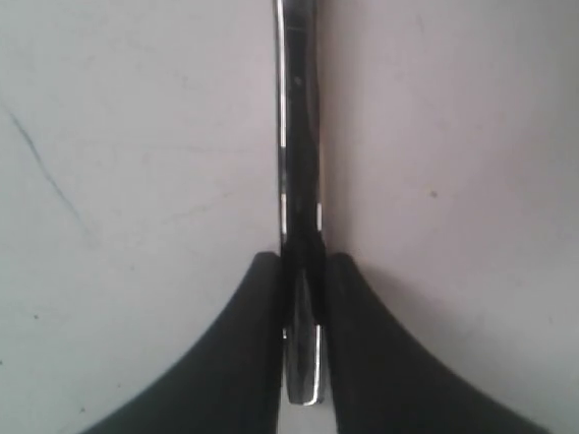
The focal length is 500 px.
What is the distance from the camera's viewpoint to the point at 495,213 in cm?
13.1

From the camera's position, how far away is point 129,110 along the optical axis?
0.377 ft

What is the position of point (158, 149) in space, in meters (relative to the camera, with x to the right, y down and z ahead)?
(-0.031, -0.016, 0.118)

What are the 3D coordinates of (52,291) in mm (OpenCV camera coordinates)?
(-58, 18, 127)

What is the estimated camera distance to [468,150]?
0.411ft

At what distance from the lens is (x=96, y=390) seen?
136 mm

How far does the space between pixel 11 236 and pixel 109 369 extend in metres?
0.042

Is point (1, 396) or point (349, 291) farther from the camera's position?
point (1, 396)

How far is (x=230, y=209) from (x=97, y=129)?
3.6 cm

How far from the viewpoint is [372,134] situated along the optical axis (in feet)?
0.394

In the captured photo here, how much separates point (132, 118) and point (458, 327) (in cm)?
10.1

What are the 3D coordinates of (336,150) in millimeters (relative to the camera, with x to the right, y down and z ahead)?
(11, -16, 119)

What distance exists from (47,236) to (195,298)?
38 millimetres

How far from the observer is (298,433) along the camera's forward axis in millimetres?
140

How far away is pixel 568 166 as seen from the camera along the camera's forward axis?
0.422 feet

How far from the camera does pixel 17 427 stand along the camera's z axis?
136 millimetres

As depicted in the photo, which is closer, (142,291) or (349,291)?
(349,291)

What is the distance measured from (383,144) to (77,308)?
8.6 centimetres

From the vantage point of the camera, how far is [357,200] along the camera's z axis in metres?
0.124

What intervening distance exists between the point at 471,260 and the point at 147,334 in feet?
0.288
